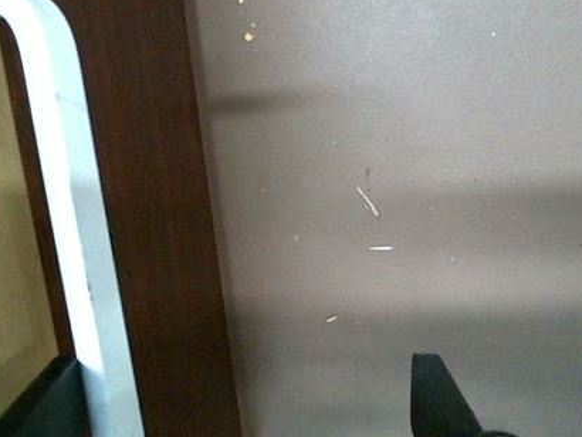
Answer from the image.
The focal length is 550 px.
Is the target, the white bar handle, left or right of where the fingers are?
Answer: Left
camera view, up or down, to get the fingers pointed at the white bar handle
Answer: Up
